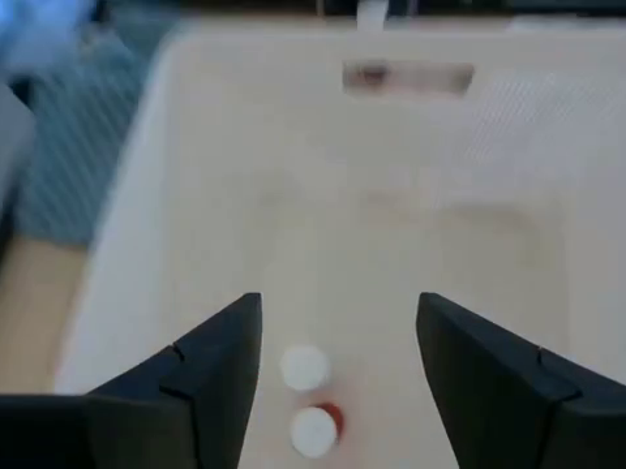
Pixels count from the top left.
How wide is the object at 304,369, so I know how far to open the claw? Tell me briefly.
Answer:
Something like 36 mm.
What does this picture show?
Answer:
A dark two-fingered gripper is held over a pale, blurry bin or basket that has two small items with round white tops near the bottom of the view.
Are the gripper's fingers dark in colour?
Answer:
Yes, the gripper's fingers are dark.
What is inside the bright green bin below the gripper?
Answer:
The bin is not bright green but whitish, and it holds small items with round white tops.
